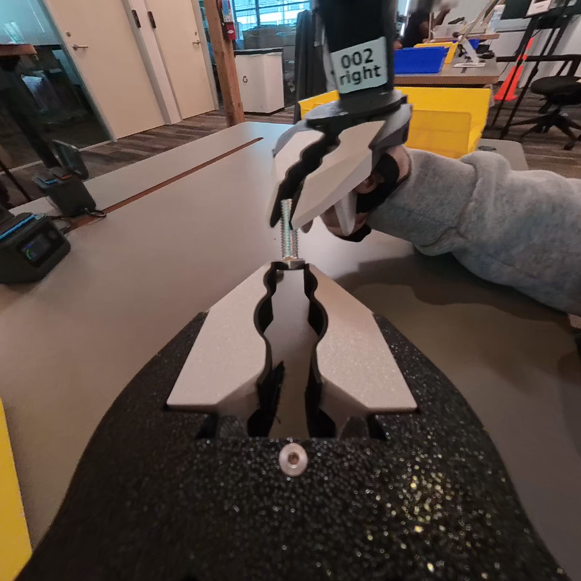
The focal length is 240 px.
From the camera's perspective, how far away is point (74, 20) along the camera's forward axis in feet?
8.765

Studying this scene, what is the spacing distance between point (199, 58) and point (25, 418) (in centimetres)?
561.5

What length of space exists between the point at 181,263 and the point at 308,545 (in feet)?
0.968

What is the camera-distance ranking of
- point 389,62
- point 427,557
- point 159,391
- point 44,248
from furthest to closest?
point 44,248 → point 389,62 → point 159,391 → point 427,557

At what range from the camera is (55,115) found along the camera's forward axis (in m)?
2.823

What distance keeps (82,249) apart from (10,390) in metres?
0.195

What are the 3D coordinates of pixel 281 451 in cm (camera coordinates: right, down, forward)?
(-0.2, 3.4, 5.1)

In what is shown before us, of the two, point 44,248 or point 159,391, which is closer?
point 159,391

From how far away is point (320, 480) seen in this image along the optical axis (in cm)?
4.7

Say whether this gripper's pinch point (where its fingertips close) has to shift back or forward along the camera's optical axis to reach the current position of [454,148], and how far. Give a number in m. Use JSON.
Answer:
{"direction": "forward", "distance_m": 0.207}

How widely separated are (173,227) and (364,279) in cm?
27.6

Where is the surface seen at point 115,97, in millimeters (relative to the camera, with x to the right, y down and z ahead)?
(-2296, -2535, 3198)

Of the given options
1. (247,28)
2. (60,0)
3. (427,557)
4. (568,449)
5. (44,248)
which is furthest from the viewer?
(247,28)

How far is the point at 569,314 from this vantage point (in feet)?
0.704

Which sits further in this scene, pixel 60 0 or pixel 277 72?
pixel 277 72

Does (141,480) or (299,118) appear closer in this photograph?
(141,480)

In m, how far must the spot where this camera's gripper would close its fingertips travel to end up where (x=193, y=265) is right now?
0.178

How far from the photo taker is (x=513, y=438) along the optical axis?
5.96 inches

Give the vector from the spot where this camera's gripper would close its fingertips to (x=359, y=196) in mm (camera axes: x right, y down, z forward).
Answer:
(53, -57, 34)

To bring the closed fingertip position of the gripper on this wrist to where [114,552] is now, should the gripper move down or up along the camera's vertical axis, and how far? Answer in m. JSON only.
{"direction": "down", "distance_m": 0.057}

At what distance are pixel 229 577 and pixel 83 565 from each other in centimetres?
2.3

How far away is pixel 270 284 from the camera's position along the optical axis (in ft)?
0.391

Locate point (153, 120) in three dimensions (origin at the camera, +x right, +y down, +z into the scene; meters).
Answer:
(-2.079, -2.579, 3.701)

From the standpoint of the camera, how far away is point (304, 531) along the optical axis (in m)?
0.041

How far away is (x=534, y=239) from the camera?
0.206m

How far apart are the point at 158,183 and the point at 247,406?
0.523 meters

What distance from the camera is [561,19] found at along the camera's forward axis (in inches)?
115.58
